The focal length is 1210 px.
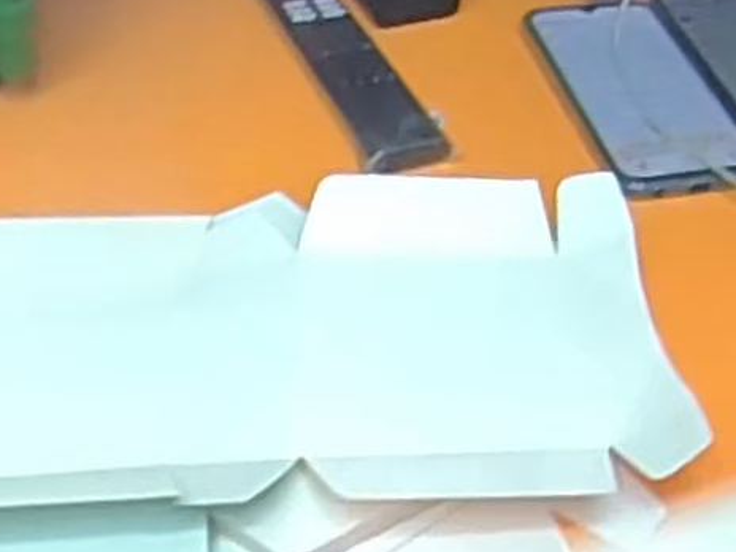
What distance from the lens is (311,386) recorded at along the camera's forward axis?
458mm

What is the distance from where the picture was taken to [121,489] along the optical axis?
1.384ft

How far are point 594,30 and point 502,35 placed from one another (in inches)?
2.07

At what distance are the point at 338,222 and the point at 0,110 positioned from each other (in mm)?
205

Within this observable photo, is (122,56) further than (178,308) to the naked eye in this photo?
Yes

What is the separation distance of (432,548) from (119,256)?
18.6 centimetres

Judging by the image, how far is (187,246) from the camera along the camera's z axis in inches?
20.24

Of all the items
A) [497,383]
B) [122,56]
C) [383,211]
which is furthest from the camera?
[122,56]

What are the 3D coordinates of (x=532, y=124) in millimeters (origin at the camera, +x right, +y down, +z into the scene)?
(84, -77, 613)

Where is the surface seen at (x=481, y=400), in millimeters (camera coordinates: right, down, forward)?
(43, 47, 452)

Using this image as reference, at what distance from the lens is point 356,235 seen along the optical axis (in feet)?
1.648

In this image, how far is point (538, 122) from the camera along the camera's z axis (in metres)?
0.614

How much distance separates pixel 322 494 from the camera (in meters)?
0.416

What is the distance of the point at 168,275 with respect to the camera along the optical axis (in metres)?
0.501

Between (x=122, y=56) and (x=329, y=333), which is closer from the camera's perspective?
(x=329, y=333)

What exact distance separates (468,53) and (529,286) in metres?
0.220

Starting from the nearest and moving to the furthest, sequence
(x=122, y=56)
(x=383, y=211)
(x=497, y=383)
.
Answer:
(x=497, y=383)
(x=383, y=211)
(x=122, y=56)

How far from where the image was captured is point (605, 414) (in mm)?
437

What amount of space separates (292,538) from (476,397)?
0.290 ft

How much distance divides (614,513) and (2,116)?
36.3 cm

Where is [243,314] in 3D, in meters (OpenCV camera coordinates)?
(-0.047, 0.015, 0.483)

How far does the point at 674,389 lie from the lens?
0.434 metres

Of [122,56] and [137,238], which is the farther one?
[122,56]
